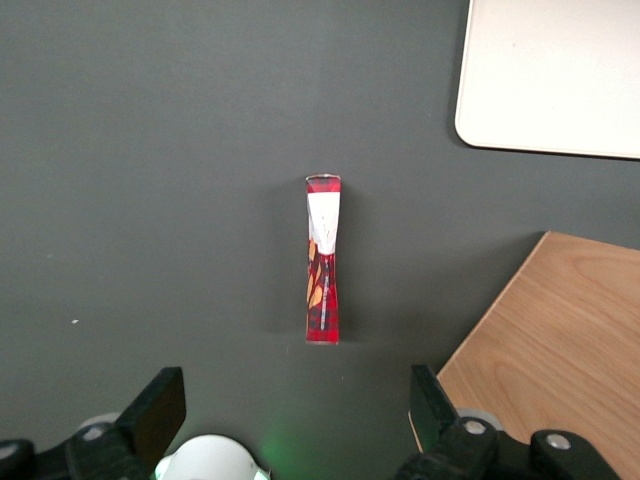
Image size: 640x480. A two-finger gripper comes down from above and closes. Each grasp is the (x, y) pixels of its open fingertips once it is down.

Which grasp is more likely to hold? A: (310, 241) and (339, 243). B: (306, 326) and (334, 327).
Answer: A

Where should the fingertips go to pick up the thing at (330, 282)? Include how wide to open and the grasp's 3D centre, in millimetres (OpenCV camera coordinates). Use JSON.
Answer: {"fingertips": [[310, 259], [342, 259]], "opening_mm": 40, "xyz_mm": [5, 18, 489]}

